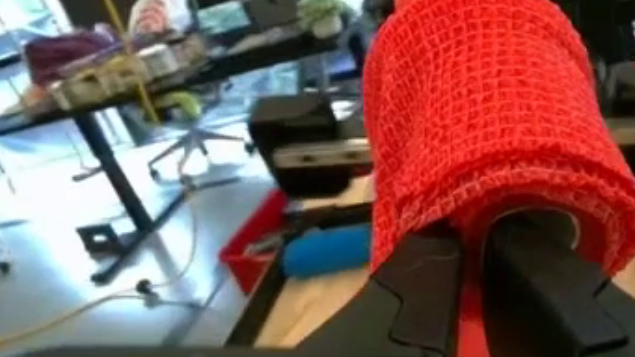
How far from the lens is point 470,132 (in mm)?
102

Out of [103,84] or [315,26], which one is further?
[103,84]

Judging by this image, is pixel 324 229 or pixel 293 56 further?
pixel 293 56

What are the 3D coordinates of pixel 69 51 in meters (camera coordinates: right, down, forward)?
(-0.997, -0.525, 2.555)

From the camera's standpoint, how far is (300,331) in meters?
0.657

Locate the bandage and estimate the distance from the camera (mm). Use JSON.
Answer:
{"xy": [490, 131], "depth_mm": 100}

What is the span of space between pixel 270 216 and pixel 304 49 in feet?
2.671

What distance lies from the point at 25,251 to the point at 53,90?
5.174 ft

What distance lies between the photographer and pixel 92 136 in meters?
2.976

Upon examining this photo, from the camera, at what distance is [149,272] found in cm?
287.9

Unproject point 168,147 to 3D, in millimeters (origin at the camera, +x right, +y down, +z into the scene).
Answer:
(-844, -186, 3608)

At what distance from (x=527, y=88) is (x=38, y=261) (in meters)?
3.729

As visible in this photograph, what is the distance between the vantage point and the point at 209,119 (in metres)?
3.666

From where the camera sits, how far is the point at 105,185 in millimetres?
4056

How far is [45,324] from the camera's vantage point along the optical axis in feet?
9.254

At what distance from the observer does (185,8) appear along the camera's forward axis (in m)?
3.292

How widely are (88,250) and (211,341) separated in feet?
4.310

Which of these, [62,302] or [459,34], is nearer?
[459,34]
